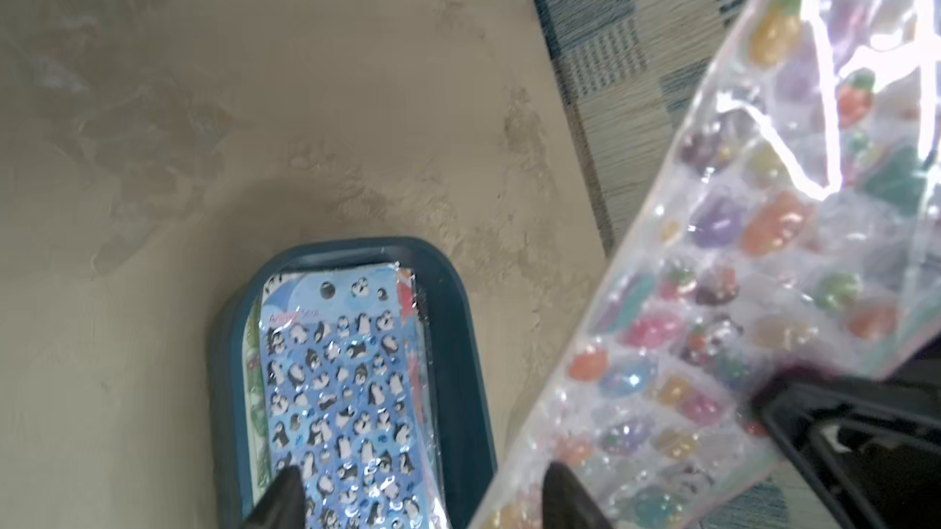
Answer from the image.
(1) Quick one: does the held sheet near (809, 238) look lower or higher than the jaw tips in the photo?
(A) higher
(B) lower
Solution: (A) higher
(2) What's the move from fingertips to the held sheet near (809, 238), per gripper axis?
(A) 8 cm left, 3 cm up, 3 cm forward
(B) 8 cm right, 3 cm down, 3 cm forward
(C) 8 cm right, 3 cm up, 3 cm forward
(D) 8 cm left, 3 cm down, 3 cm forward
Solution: (C) 8 cm right, 3 cm up, 3 cm forward
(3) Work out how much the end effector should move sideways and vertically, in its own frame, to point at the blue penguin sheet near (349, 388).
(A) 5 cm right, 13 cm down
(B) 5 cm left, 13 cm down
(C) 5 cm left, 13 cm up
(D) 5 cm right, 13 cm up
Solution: (B) 5 cm left, 13 cm down
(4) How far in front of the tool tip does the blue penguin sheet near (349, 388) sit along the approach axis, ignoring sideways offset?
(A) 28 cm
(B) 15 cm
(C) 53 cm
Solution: (B) 15 cm
